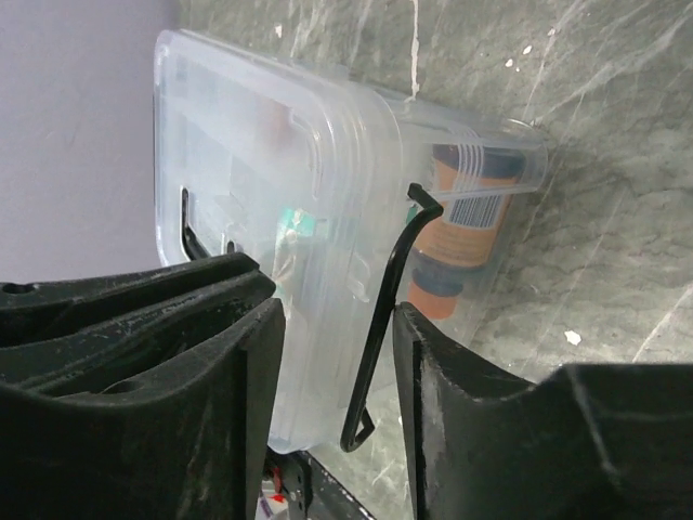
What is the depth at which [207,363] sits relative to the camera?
0.287ft

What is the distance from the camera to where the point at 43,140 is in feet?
1.91

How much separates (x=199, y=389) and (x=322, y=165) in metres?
0.09

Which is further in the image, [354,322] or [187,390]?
[354,322]

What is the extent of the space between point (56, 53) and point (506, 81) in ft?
2.07

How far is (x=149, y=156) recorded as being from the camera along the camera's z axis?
66.7 centimetres

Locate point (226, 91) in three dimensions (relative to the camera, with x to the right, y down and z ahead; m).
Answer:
(-0.060, -0.077, 0.198)

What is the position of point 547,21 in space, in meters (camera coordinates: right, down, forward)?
(0.093, -0.114, 0.203)

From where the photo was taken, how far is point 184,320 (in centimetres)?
14.6

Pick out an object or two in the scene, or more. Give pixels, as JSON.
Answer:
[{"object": "black wire latch", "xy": [381, 325]}]

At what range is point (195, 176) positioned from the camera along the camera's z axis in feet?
0.80

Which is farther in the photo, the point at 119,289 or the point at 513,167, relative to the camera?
the point at 513,167

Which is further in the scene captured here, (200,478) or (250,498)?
(250,498)

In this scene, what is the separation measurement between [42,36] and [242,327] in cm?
67.4

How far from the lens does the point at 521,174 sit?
0.21 m

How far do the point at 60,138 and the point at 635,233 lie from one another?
694 mm

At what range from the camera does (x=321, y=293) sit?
0.16 meters

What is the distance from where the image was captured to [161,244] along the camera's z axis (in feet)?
1.06
